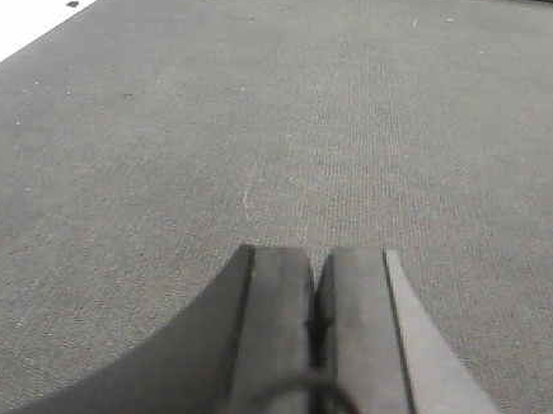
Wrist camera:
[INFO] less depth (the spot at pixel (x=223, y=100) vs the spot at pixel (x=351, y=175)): spot at pixel (x=351, y=175)
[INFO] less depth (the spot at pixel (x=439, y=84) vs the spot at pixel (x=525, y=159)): spot at pixel (x=525, y=159)
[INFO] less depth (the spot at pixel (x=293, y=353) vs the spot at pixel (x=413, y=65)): spot at pixel (x=293, y=353)
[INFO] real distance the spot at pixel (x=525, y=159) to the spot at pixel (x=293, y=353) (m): 0.425
